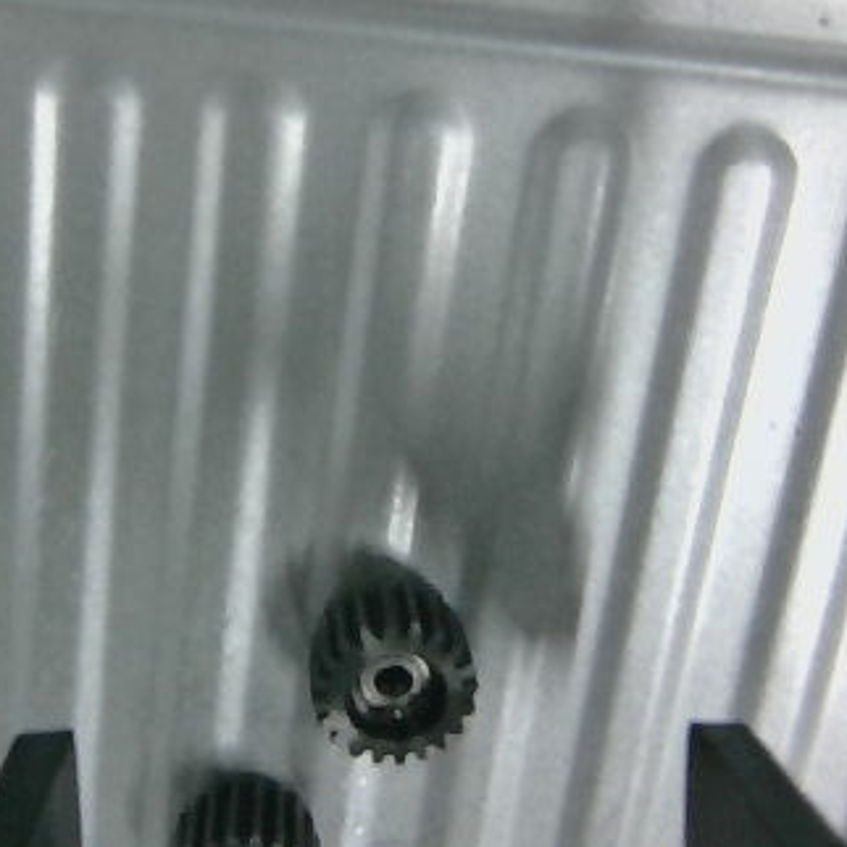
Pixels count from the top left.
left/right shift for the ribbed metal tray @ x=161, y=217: Left 2.7 centimetres
